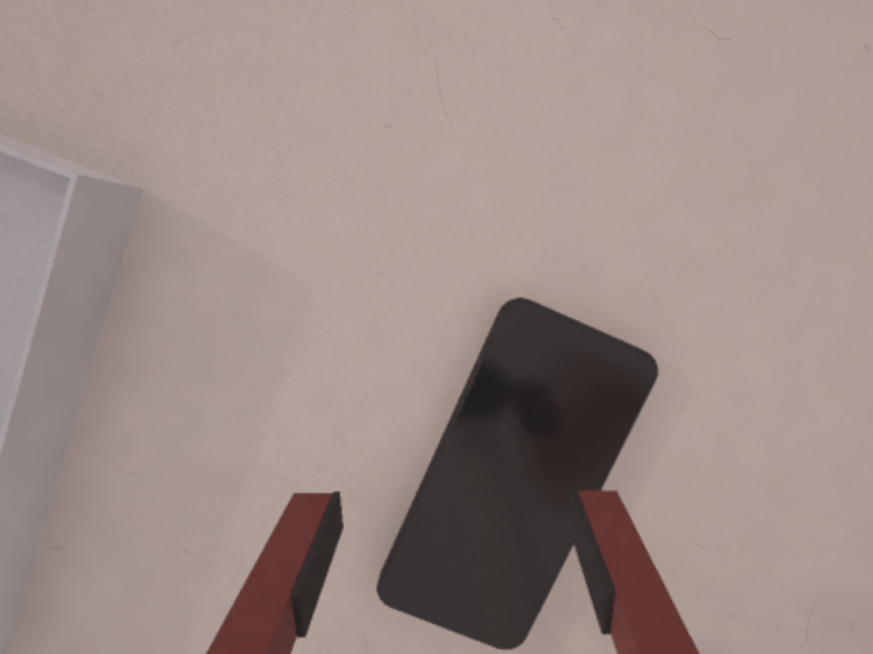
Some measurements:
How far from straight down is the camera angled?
about 9 degrees

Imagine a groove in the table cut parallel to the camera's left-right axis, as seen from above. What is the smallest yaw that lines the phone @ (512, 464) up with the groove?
about 67 degrees

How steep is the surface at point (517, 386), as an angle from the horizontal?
about 0 degrees

